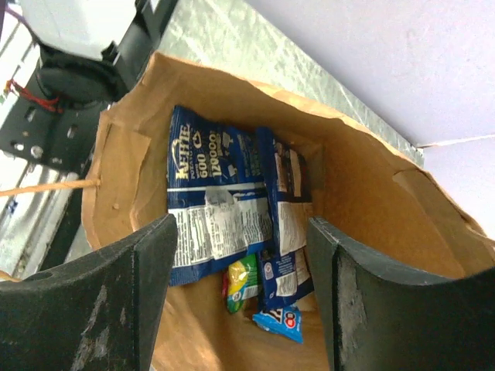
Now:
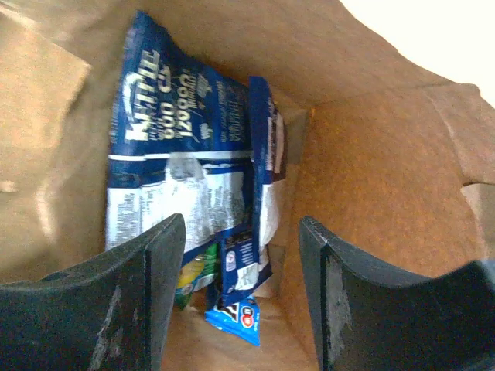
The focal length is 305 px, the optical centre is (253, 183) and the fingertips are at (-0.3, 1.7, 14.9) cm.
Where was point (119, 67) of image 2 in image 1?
[168, 137]
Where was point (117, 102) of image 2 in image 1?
[169, 157]
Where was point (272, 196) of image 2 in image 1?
[286, 210]
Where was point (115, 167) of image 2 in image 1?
[170, 195]
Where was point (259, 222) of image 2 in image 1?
[278, 231]
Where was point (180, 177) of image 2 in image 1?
[216, 202]
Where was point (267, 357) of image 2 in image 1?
[309, 352]
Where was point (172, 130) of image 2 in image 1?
[206, 171]
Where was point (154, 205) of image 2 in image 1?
[197, 220]
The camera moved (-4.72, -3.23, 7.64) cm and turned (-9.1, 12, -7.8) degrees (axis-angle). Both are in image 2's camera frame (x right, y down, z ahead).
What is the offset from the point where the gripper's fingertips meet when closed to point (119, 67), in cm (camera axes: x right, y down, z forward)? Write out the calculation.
Match in image 1: (168, 137)
Lens distortion: small
With the camera's turn undone = (168, 137) rotated by (9.1, -12, 7.8) degrees = (100, 62)
Disparity in x = 100 - 119 = -19 px
Pixels from centre = 100 - 253 = -153 px
Depth = (focal length × move right - pixels from centre × move ahead) / disparity = (305 × (-4.72) - (-153) × 7.64) / (-19) = (-1439.6 - (-1168.92)) / (-19) = -270.68 / (-19) = 14.2 cm
Right of the camera = (x - centre x) × depth / focal length = (119 - 253) × 14.2 / 305 = -6.2 cm
Down from the camera = (y - centre y) × depth / focal length = (67 - 183) × 14.2 / 305 = -5.4 cm
From the fingertips = (right, down, depth) - fingertips = (-6.2, -5.4, 14.2) - (-0.3, 1.7, 14.9) = (-5.9, -7.1, -0.7) cm
Between the fingers? no
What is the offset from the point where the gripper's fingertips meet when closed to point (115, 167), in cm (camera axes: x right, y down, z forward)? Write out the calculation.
Match in image 1: (170, 195)
Lens distortion: small
With the camera's turn undone = (170, 195) rotated by (9.1, -12, 7.8) degrees = (97, 128)
Disparity in y = 128 - 167 = -39 px
Pixels from centre = 128 - 183 = -55 px
Depth = (focal length × move down - pixels from centre × move ahead) / disparity = (305 × (-3.23) - (-55) × 7.64) / (-39) = (-985.15 - (-420.2)) / (-39) = -564.95 / (-39) = 14.5 cm
Right of the camera = (x - centre x) × depth / focal length = (115 - 253) × 14.5 / 305 = -6.6 cm
Down from the camera = (y - centre y) × depth / focal length = (167 - 183) × 14.5 / 305 = -0.8 cm
From the fingertips = (right, down, depth) - fingertips = (-6.6, -0.8, 14.5) - (-0.3, 1.7, 14.9) = (-6.3, -2.5, -0.4) cm
Between the fingers? no
